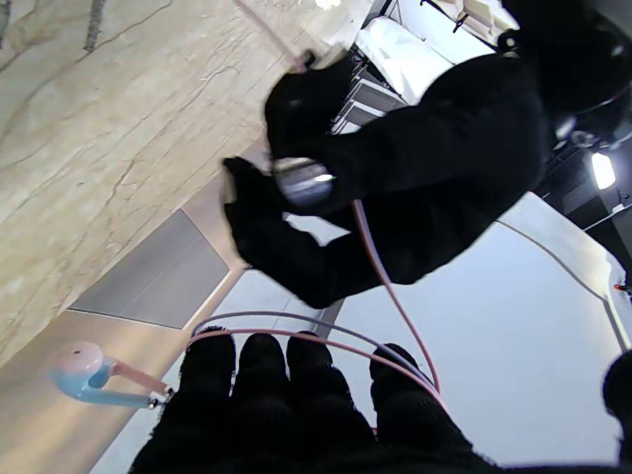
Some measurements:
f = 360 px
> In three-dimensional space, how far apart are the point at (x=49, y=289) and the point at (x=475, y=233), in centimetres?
38.5 cm
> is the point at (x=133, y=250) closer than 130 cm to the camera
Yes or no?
Yes
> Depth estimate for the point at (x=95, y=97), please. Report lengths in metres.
0.249 m
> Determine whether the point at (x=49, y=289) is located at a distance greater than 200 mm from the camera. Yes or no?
Yes
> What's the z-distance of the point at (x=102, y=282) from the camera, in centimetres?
47.2 cm
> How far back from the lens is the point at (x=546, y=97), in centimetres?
15.1 cm
